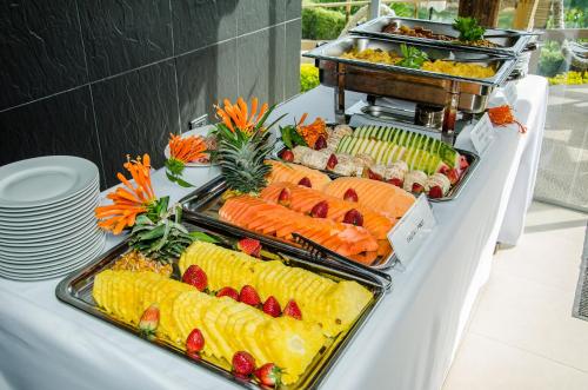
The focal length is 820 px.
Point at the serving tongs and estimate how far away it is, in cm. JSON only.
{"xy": [339, 259], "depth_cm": 157.4}
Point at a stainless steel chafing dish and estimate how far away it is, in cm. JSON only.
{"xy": [409, 78], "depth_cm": 211.0}
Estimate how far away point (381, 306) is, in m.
1.51
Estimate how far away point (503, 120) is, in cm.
223.5
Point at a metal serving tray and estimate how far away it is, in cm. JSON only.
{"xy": [211, 219], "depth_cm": 168.9}
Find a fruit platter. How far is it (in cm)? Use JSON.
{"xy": [381, 158], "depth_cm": 198.4}
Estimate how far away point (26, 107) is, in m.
2.24
